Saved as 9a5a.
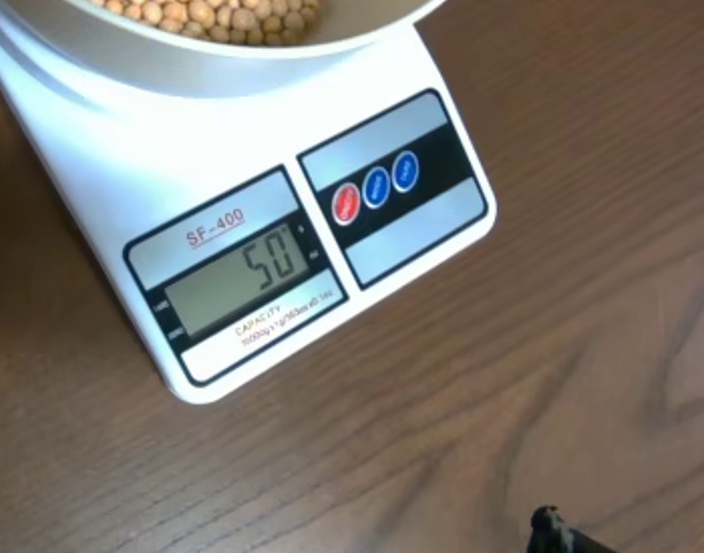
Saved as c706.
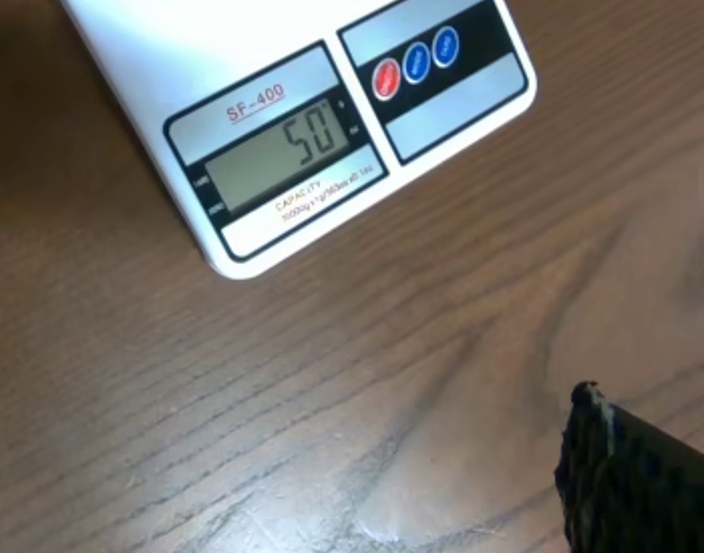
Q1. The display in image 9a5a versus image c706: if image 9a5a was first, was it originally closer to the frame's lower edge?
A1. yes

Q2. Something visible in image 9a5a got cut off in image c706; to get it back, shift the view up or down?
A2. up

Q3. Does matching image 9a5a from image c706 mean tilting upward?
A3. yes

